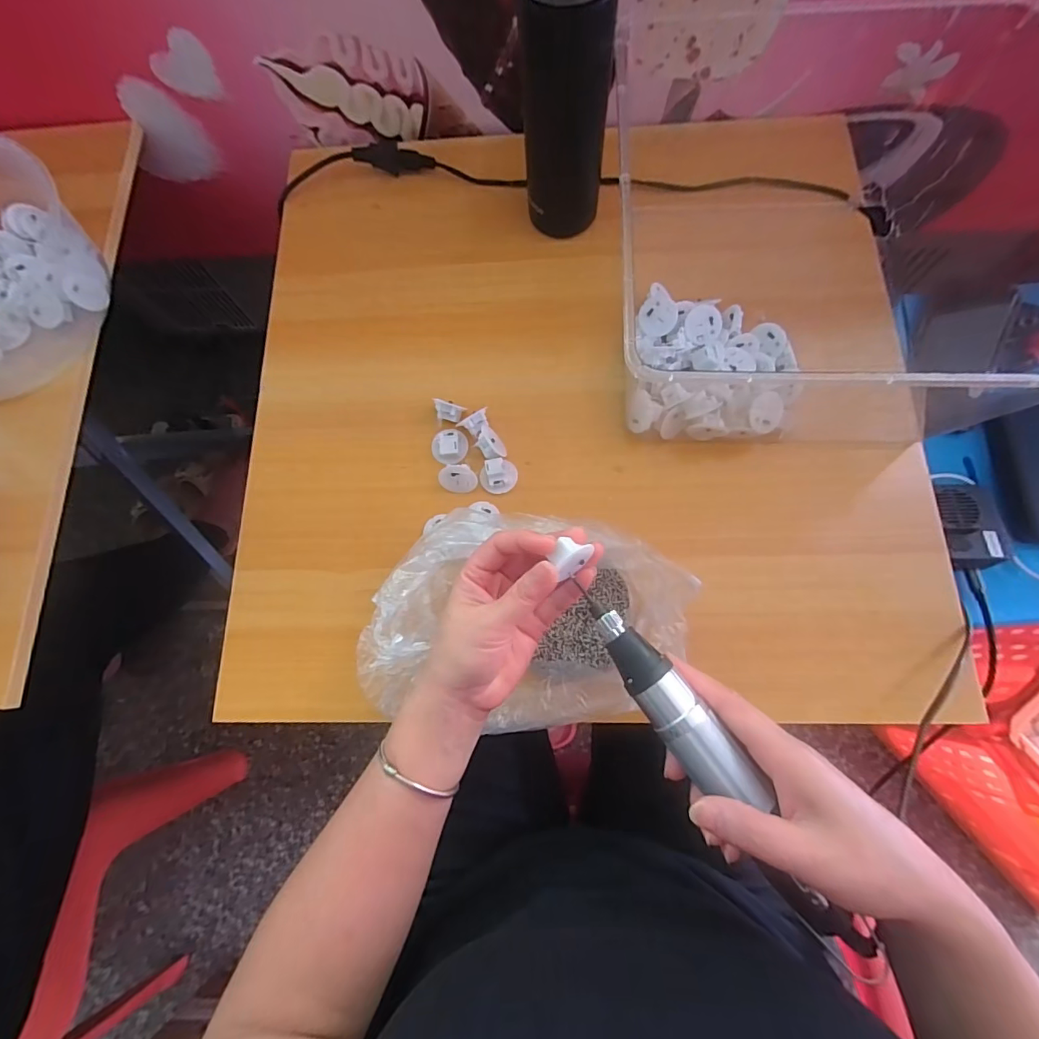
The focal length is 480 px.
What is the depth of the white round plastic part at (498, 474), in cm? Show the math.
Endpoints: (479, 476), (518, 476)
Real span ~ 3.3 cm
Span in the image = 518 - 479 = 39 px
Depth = focal length * real span / span in the image = 480 * 3.3 / 39 = 40.6 cm
